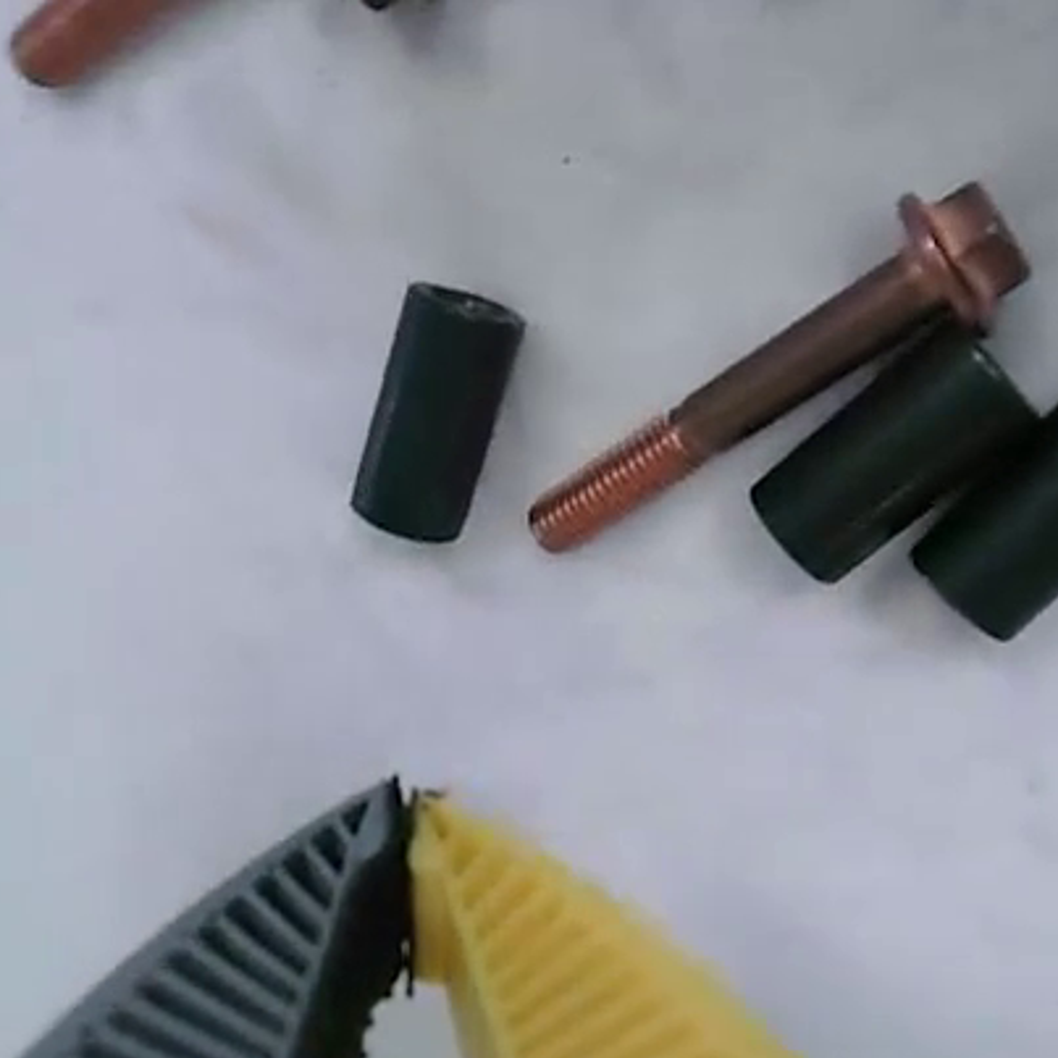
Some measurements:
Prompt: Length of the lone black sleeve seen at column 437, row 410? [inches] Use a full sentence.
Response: A ruler laid along the lone black sleeve seen at column 437, row 410 would read about 1.4 inches.

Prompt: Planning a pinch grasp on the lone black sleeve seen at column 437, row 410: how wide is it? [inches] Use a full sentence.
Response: The estimated width of the lone black sleeve seen at column 437, row 410 is 0.7 inches.

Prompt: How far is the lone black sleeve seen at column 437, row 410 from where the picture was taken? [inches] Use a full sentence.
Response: The camera depth at the lone black sleeve seen at column 437, row 410 is 6.8 inches.

